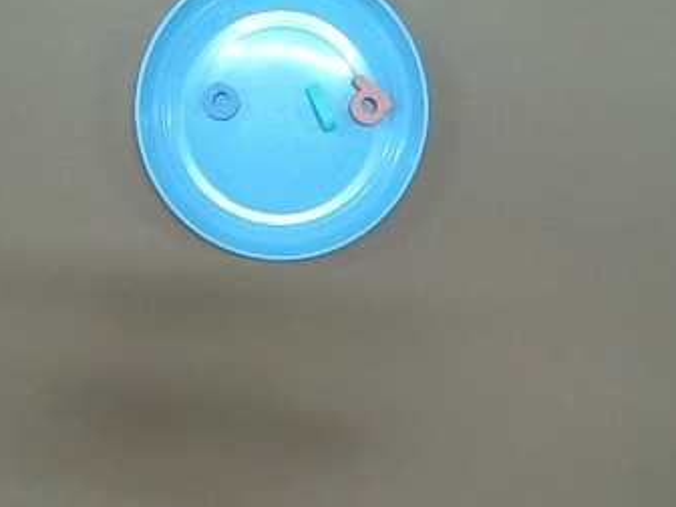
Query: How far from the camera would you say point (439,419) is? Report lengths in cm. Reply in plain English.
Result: Point (439,419) appears at a camera distance of 61.3 cm.
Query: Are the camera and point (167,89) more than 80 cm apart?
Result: no
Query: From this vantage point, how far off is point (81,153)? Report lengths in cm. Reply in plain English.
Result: As far as I can tell, point (81,153) is 54.2 cm from the camera.
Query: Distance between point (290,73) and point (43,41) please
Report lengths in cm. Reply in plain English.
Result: From point (290,73) to point (43,41) it is 17.0 cm.
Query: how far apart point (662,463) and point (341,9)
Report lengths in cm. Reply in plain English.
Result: A straight line from point (662,463) to point (341,9) would be 43.6 cm long.
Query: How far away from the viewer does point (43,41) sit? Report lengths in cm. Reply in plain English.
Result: Point (43,41) sits 52.6 cm from the camera.
